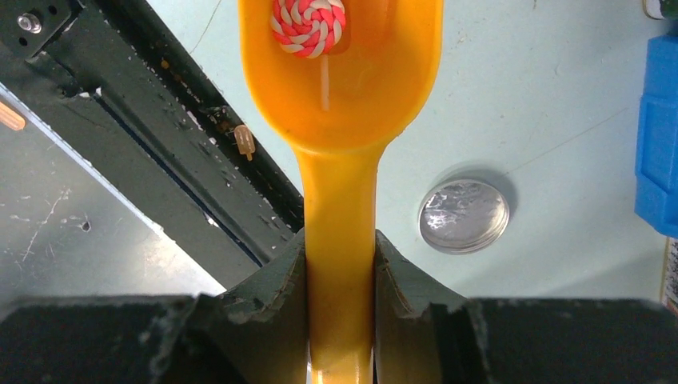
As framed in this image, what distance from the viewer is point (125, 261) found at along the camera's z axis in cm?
38.9

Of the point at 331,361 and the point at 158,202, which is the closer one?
the point at 331,361

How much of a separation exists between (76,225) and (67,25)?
20.6 centimetres

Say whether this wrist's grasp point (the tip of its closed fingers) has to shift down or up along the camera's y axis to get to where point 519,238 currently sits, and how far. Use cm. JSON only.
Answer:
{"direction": "down", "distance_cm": 3.0}

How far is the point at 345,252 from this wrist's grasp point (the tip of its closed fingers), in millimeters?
44

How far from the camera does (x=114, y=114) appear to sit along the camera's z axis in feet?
0.988

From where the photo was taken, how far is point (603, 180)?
1.048ft

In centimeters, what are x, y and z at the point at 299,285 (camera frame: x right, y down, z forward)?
(-1.2, 2.6, 9.8)

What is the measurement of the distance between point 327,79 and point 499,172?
0.876 feet

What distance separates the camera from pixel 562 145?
0.996 feet

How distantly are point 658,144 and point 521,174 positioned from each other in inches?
3.81

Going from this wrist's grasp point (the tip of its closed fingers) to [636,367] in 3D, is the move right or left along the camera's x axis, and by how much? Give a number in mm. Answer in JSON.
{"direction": "right", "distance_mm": 26}

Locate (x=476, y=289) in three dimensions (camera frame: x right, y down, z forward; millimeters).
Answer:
(153, 110, 389)

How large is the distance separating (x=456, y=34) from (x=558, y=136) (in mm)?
130

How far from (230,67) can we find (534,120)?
0.260m

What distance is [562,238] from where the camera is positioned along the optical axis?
35.4 cm

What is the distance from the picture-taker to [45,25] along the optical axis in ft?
0.854

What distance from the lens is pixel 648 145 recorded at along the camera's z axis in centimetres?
26.9

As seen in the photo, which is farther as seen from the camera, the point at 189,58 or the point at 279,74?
the point at 189,58

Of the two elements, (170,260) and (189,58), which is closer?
(189,58)

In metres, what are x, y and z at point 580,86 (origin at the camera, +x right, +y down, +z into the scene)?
(0.195, -0.087, 0.277)

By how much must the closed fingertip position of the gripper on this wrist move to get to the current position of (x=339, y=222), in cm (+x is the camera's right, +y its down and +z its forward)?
(0.0, -0.9, -4.7)

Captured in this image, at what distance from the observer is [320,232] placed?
0.104 meters

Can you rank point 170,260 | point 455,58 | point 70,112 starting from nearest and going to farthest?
point 455,58
point 70,112
point 170,260

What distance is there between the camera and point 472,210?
339mm

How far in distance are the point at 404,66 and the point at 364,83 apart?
0.012 metres

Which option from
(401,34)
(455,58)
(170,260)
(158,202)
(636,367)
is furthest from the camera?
(170,260)
